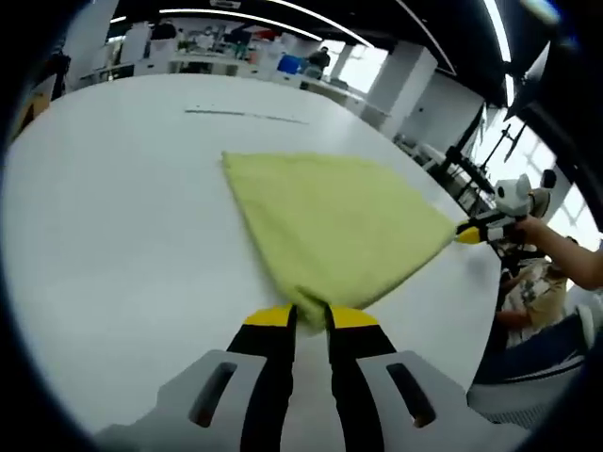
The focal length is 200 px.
(1) What's the depth to the thin line marking located at (243, 114)? Report lengths in cm.
Solution: 35.5 cm
(2) How far does the camera sit from the yellow cloth located at (334, 221)? Report lengths in cm.
Solution: 20.7 cm
(3) What distance is there between the yellow cloth located at (334, 221) and the surface at (434, 143)? Report lengths in cm.
Solution: 466.8 cm
(4) Of the surface at (240, 304) and the surface at (434, 143), which has the smaller depth?
Solution: the surface at (240, 304)
